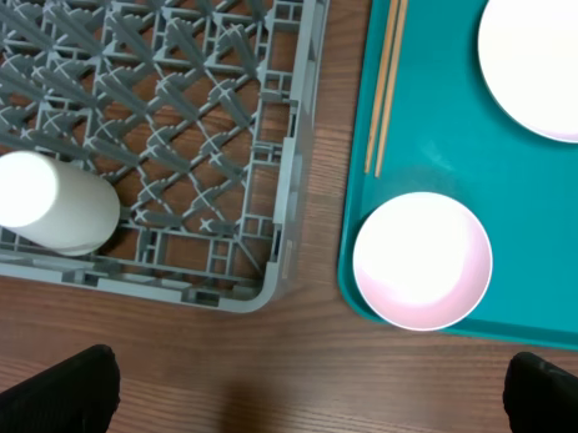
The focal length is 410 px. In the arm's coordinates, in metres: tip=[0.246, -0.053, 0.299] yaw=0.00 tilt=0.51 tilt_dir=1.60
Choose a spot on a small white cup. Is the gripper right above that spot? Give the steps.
Small white cup: at (44, 199)
Going straight down, the gripper lands at: (316, 277)
Offset right in the picture ≈ -0.192 m
Offset up in the picture ≈ 0.061 m
Picture right, in the arm's axes = (cos(yaw), sin(yaw)) = (cos(0.00), sin(0.00)) = (1.000, 0.000)
Picture up, in the arm's axes = (-sin(yaw), cos(yaw)) = (0.000, 1.000)
Move = offset right * picture right + offset up * picture up = -0.192 * (1.000, 0.000) + 0.061 * (0.000, 1.000) = (-0.192, 0.061) m
New position = tip + move = (0.246, -0.053) + (-0.192, 0.061) = (0.054, 0.008) m
Length of the move = sqrt((-0.192)^2 + 0.061^2) = 0.201 m
Lined up (within 0.02 m)? 0.201 >= 0.02, so no
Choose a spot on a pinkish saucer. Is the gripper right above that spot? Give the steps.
Pinkish saucer: at (421, 248)
Going straight down, the gripper lands at: (316, 277)
Offset right in the picture ≈ 0.098 m
Offset up in the picture ≈ 0.030 m
Picture right, in the arm's axes = (cos(yaw), sin(yaw)) = (cos(0.00), sin(0.00)) = (1.000, 0.000)
Picture up, in the arm's axes = (-sin(yaw), cos(yaw)) = (0.000, 1.000)
Move = offset right * picture right + offset up * picture up = 0.098 * (1.000, 0.000) + 0.030 * (0.000, 1.000) = (0.098, 0.030) m
New position = tip + move = (0.246, -0.053) + (0.098, 0.030) = (0.344, -0.023) m
Length of the move = sqrt(0.098^2 + 0.030^2) = 0.102 m
Lined up (within 0.02 m)? 0.102 >= 0.02, so no
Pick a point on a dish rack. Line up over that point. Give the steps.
Dish rack: at (141, 95)
Going straight down, the gripper lands at: (316, 277)
Offset right in the picture ≈ -0.180 m
Offset up in the picture ≈ 0.181 m
Picture right, in the arm's axes = (cos(yaw), sin(yaw)) = (cos(0.00), sin(0.00)) = (1.000, 0.000)
Picture up, in the arm's axes = (-sin(yaw), cos(yaw)) = (0.000, 1.000)
Move = offset right * picture right + offset up * picture up = -0.180 * (1.000, 0.000) + 0.181 * (0.000, 1.000) = (-0.180, 0.181) m
New position = tip + move = (0.246, -0.053) + (-0.180, 0.181) = (0.066, 0.128) m
Length of the move = sqrt((-0.180)^2 + 0.181^2) = 0.255 m
Lined up before the move (within 0.02 m)? 0.255 >= 0.02, so no
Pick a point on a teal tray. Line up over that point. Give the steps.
Teal tray: at (571, 201)
Going straight down, the gripper lands at: (316, 277)
Offset right in the picture ≈ 0.247 m
Offset up in the picture ≈ 0.078 m
Picture right, in the arm's axes = (cos(yaw), sin(yaw)) = (cos(0.00), sin(0.00)) = (1.000, 0.000)
Picture up, in the arm's axes = (-sin(yaw), cos(yaw)) = (0.000, 1.000)
Move = offset right * picture right + offset up * picture up = 0.247 * (1.000, 0.000) + 0.078 * (0.000, 1.000) = (0.247, 0.078) m
New position = tip + move = (0.246, -0.053) + (0.247, 0.078) = (0.493, 0.025) m
Length of the move = sqrt(0.247^2 + 0.078^2) = 0.259 m
Lined up before the move (within 0.02 m)? 0.259 >= 0.02, so no
